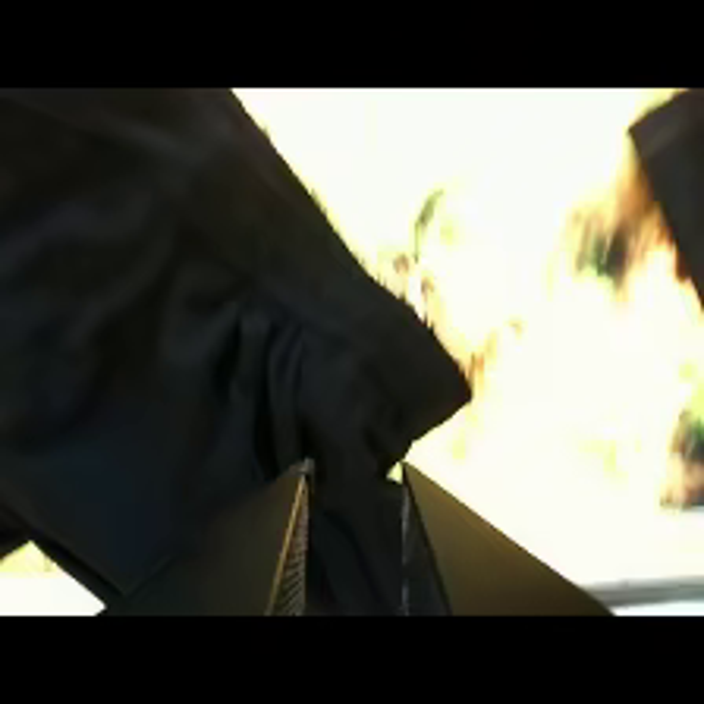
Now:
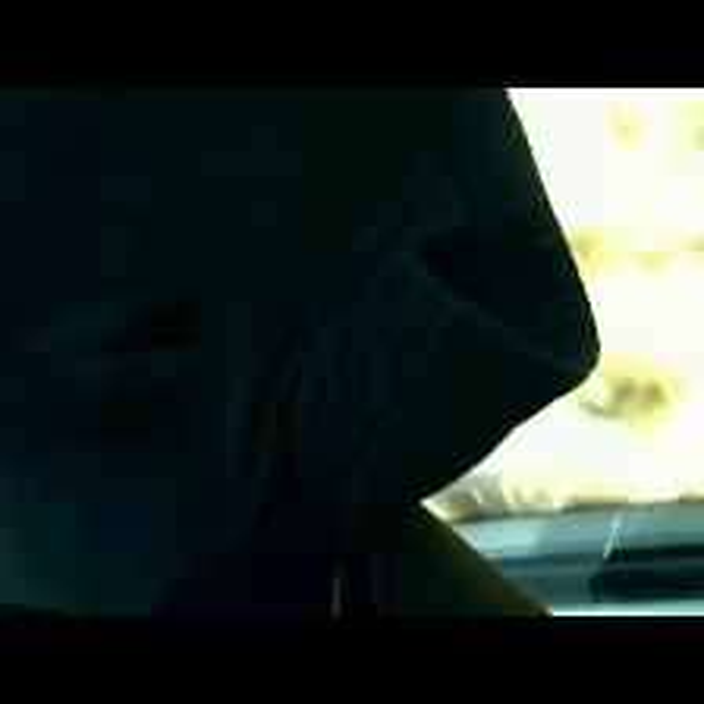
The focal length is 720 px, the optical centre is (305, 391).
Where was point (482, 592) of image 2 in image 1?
on the gripper
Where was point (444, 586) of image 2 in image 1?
on the gripper
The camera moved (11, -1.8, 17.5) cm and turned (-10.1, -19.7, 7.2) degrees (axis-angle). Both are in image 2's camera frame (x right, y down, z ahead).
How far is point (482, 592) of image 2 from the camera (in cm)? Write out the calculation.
Same point in image 1: it moves with the camera, so can't triangulate
Estimated depth ~ 10.6 cm
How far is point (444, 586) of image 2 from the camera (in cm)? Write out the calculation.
Same point in image 1: it moves with the camera, so can't triangulate
Estimated depth ~ 10.7 cm
